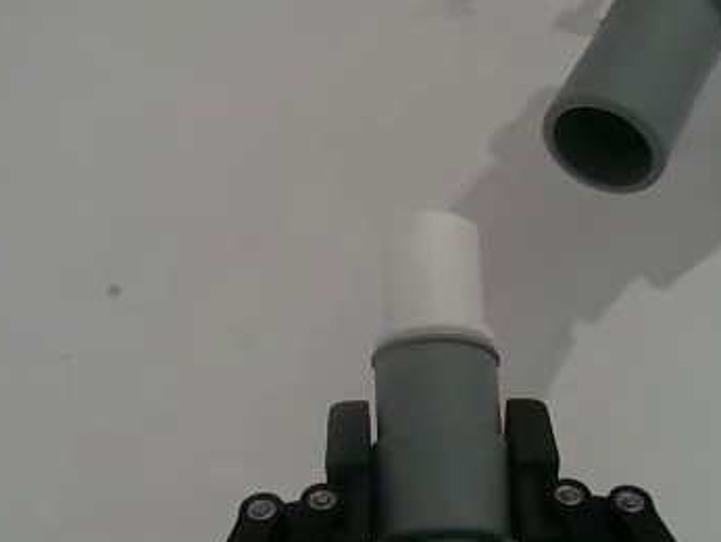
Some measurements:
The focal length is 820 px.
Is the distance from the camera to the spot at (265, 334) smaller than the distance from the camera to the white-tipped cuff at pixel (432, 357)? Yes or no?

no

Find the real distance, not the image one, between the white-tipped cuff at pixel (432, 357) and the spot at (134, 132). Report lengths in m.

0.226

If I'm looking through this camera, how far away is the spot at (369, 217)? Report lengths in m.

0.286

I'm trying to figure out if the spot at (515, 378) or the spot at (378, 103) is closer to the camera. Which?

spot at (515, 378)

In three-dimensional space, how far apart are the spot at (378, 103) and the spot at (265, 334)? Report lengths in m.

0.108

